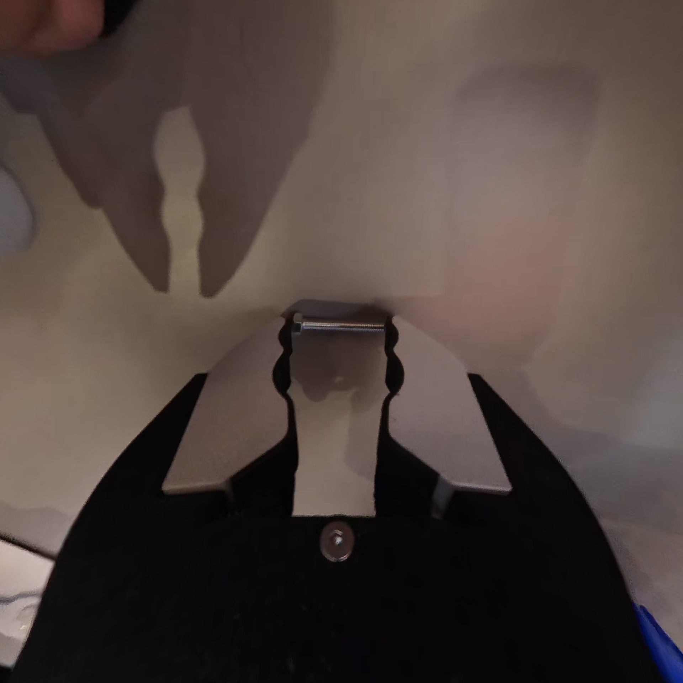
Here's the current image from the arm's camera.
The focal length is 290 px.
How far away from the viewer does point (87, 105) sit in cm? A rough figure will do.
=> 11
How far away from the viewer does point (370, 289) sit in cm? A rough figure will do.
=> 14
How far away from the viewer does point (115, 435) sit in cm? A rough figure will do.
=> 18
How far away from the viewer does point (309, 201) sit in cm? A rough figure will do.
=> 12
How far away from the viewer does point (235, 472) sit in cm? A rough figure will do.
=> 6
